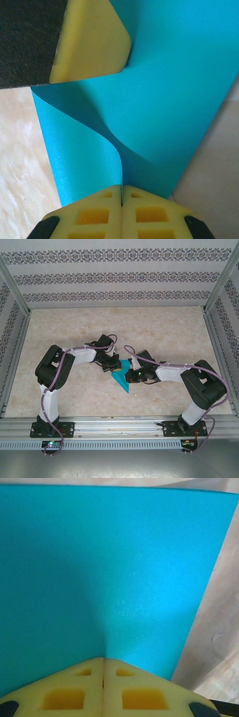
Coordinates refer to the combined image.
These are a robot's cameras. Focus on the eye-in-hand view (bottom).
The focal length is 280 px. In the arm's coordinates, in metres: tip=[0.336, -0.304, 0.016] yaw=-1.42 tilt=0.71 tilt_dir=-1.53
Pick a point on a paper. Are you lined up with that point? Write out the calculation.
Paper: at (35, 584)
Going straight down, the gripper lands at: (100, 670)
Error right in the image ≈ -0.020 m
Error up in the image ≈ 0.043 m
Image right, in the arm's axes = (cos(yaw), sin(yaw)) = (cos(-1.42), sin(-1.42)) = (0.150, -0.989)
Image up, in the arm's axes = (-sin(yaw), cos(yaw)) = (0.989, 0.150)
Move = error right × image right + error up × image up = -0.020 × (0.150, -0.989) + 0.043 × (0.989, 0.150) = (0.040, 0.026) m
Goal = tip + move = (0.336, -0.304) + (0.040, 0.026) = (0.376, -0.278) m
Distance to move = √(0.040² + 0.026²) = 0.048 m
Lined up (within 0.02 m)? 0.048 ≥ 0.02, so no
